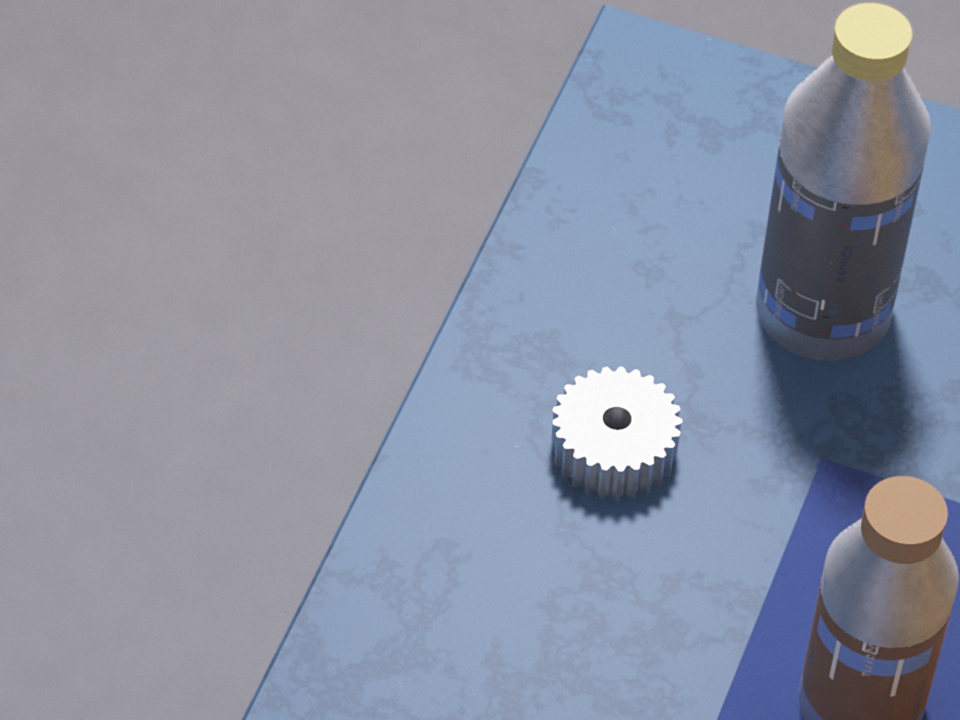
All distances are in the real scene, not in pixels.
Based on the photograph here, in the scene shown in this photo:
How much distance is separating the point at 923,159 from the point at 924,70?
1.423m

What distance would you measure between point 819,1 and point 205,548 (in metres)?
0.778

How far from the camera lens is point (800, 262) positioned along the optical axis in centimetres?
127.7

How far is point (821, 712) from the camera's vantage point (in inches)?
46.87

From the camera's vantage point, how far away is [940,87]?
2.629 metres

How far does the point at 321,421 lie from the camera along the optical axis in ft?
7.863

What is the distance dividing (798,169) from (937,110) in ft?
0.638

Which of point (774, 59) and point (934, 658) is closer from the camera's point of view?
point (934, 658)

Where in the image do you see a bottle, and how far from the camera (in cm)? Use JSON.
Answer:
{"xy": [844, 192], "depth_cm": 123.3}

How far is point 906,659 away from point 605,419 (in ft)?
0.639

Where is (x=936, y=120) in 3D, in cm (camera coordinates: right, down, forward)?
(21.1, -11.1, 140.8)

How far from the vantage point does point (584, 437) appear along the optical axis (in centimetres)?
126.6

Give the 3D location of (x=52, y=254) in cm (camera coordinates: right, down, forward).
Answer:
(-35.0, -8.6, 249.4)

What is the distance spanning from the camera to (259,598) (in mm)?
2295

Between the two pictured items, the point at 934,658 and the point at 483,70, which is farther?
the point at 483,70

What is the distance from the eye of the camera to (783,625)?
1.236 metres

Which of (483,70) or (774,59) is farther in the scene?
(483,70)

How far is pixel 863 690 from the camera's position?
3.814ft
